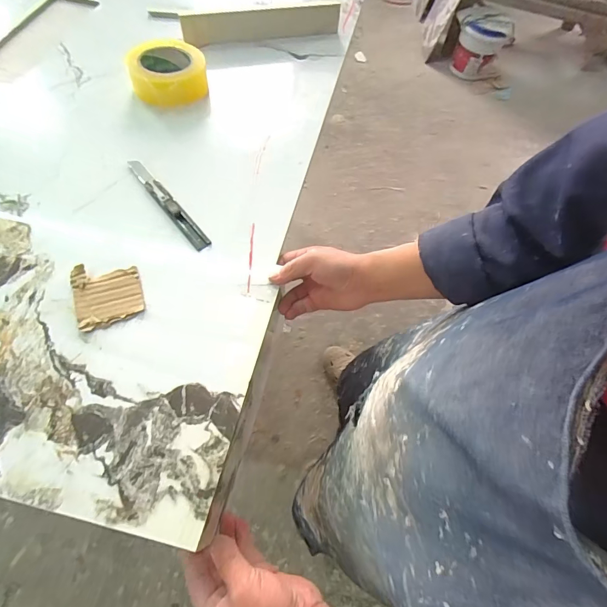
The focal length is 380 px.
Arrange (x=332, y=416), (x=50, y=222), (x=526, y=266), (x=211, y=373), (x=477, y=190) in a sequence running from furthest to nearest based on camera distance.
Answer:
(x=477, y=190), (x=332, y=416), (x=50, y=222), (x=211, y=373), (x=526, y=266)

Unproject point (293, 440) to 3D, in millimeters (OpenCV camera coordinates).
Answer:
(-33, 446, 1243)

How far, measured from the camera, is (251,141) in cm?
62.2

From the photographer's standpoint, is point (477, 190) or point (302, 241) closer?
point (302, 241)

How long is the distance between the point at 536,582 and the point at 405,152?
6.888ft

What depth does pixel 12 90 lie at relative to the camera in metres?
0.612

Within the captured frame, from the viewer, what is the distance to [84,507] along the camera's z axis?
0.349 meters

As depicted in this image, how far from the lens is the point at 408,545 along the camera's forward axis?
0.310 metres

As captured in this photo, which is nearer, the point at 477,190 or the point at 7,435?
the point at 7,435

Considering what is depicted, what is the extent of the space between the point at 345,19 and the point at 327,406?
3.529 feet

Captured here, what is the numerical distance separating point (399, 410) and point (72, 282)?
1.294 ft

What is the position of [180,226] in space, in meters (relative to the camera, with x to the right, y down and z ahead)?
(-0.163, -0.102, 0.508)

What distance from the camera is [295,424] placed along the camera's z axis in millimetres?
1271

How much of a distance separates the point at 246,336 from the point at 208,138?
356 mm

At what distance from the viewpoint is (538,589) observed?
19.8cm

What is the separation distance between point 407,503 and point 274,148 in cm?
51.2

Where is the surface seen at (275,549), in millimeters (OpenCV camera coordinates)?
(-77, 687, 1066)

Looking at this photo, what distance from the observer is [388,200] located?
6.052ft

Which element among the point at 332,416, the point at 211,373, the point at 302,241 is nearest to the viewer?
the point at 211,373

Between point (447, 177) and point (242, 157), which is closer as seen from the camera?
point (242, 157)

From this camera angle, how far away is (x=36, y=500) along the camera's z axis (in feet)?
1.144

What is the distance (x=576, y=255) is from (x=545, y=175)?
0.078 metres

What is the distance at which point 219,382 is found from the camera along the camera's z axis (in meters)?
0.414
